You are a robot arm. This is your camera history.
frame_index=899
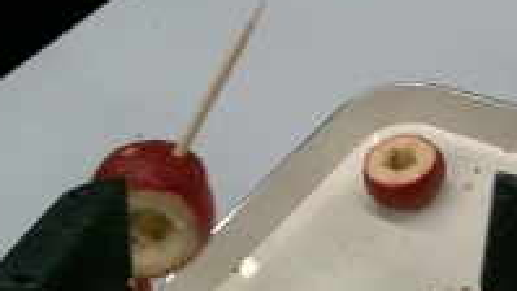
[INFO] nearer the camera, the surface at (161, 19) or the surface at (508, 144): surface at (508, 144)
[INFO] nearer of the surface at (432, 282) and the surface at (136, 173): surface at (136, 173)
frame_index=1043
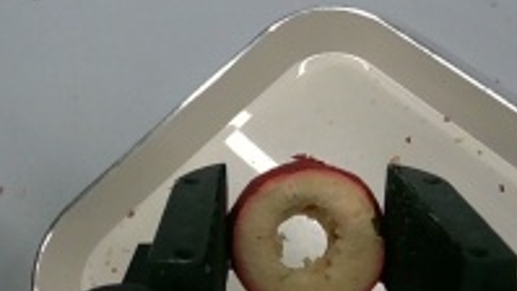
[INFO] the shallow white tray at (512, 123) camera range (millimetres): 171
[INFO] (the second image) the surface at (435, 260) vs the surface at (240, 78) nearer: surface at (435, 260)
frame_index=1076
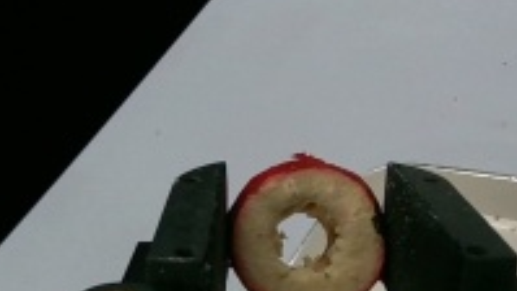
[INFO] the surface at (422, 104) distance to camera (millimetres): 289
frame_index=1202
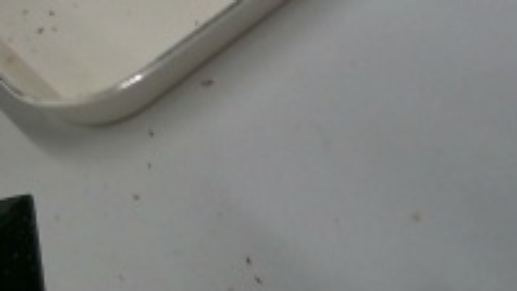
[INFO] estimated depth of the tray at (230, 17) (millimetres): 176
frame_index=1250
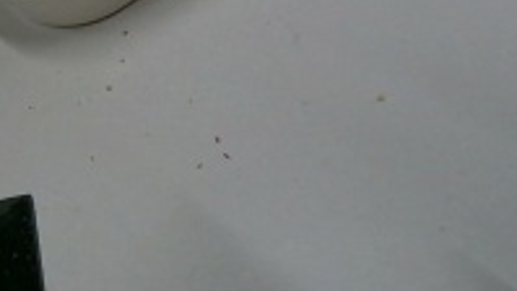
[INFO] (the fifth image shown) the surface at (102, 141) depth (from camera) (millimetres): 154
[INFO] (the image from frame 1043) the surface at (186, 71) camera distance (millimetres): 231
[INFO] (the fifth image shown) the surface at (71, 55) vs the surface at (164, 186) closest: surface at (164, 186)
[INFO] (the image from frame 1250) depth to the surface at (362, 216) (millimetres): 130
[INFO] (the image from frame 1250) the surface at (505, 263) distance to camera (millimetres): 118
